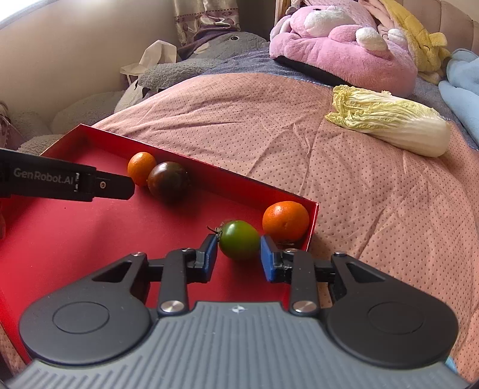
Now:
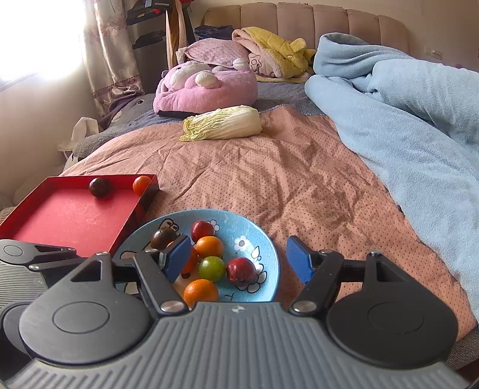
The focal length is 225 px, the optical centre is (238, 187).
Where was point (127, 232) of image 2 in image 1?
hidden
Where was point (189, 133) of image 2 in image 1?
[343, 112]
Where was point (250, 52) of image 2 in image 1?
[380, 24]
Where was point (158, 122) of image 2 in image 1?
[277, 72]
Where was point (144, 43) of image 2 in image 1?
out of view
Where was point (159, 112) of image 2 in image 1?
[279, 58]
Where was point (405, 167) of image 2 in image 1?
out of view
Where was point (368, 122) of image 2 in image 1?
out of view
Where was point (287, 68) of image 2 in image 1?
[421, 61]
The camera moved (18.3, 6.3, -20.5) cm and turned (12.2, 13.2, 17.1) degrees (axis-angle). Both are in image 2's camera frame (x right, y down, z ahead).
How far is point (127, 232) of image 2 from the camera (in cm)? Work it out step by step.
Same point in image 1: hidden, so can't triangulate
Depth ≈ 28.3 cm
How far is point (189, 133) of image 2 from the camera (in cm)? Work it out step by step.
Same point in image 1: (343, 112)
Lens distortion: too large to triangulate
Depth ≈ 56.3 cm
